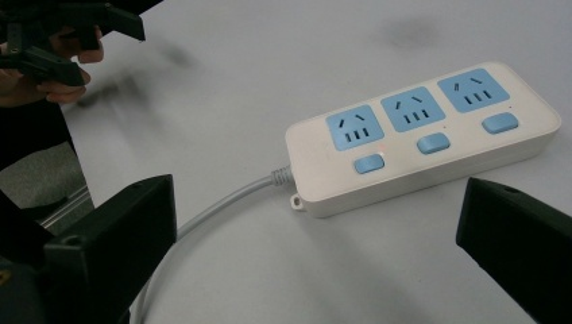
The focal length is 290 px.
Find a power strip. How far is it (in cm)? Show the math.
Position in the image: (466, 123)
Edge pixels: (292, 173), (542, 100)
Span in pixels = √((542 - 292)² + (173 - 100)²) = 260 px
Real span ≈ 16.5 cm
Depth = focal length · real span / span in pixels = 290 · 16.5 / 260 = 18.4 cm
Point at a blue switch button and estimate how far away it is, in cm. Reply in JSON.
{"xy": [499, 123], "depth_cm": 18.0}
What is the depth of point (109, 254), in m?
0.064
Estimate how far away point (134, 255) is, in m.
0.072
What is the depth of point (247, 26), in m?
0.387
